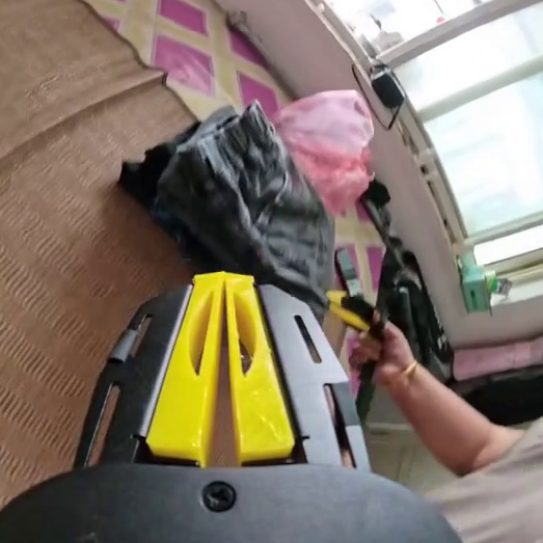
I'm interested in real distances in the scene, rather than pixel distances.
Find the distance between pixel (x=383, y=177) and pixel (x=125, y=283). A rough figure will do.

1225 millimeters

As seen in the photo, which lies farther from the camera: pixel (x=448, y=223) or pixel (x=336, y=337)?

Pixel (x=448, y=223)

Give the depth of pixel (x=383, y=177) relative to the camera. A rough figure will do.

1261 millimeters

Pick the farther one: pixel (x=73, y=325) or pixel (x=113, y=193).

Pixel (x=113, y=193)

